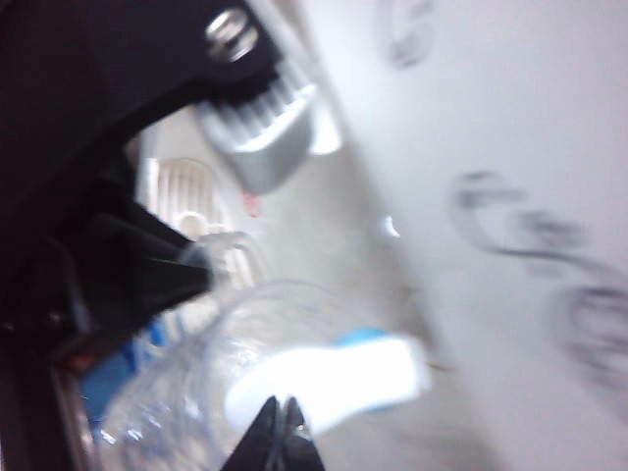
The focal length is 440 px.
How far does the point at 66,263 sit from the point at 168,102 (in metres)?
0.06

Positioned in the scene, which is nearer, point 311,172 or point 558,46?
point 558,46

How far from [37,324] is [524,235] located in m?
0.11

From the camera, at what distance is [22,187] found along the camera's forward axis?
0.08 metres

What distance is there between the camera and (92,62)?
3.18 inches

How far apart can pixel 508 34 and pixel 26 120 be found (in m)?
0.09

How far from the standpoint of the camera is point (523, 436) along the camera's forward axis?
92 millimetres

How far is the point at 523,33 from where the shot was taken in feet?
0.23

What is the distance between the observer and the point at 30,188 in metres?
0.08

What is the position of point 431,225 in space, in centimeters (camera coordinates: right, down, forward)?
(2.4, -0.2, 9.6)

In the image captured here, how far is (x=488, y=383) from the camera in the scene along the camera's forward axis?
0.314 feet

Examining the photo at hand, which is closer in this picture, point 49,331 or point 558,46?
point 558,46

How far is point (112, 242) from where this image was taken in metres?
0.13

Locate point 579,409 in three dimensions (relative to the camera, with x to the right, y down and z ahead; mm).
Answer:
(46, 31, 79)

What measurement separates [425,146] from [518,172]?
0.069 feet

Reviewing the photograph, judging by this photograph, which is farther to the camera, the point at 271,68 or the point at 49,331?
the point at 49,331

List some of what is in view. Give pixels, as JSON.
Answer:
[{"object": "cold water outlet", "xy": [329, 381]}]

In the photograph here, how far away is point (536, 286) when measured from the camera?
0.260ft
